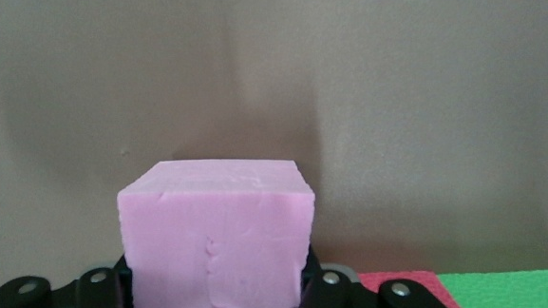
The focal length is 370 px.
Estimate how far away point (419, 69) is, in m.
0.16
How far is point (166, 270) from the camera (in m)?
0.12
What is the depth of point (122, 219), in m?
0.12
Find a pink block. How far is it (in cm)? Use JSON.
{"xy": [216, 231], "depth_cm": 11.7}
